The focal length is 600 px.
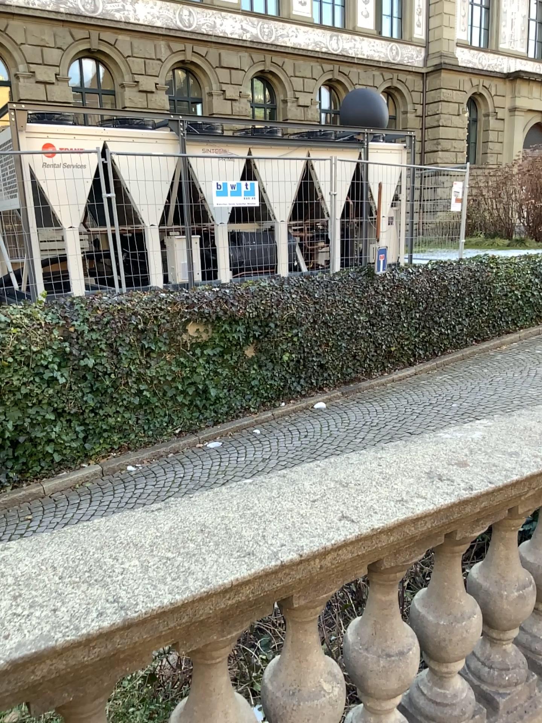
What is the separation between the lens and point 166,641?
1.09m

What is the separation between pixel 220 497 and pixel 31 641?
49 centimetres

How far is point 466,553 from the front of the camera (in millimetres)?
1773

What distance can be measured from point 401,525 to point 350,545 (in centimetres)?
14

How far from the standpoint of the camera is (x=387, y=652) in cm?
151

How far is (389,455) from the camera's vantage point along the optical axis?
1.54 meters

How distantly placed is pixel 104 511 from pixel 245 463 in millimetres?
413

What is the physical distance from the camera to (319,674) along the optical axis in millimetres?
1367

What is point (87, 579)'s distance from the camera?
0.96 m

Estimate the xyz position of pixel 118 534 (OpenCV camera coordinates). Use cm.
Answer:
(-28, 33, 109)

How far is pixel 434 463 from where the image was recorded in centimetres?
148

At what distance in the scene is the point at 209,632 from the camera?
114 centimetres

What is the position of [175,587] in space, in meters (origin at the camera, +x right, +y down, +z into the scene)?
(-0.15, 0.37, 0.96)

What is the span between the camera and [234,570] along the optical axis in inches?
40.0

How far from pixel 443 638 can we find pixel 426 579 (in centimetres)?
17

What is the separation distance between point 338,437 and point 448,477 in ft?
1.30

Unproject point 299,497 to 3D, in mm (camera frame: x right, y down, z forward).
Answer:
(62, 304, 1267)
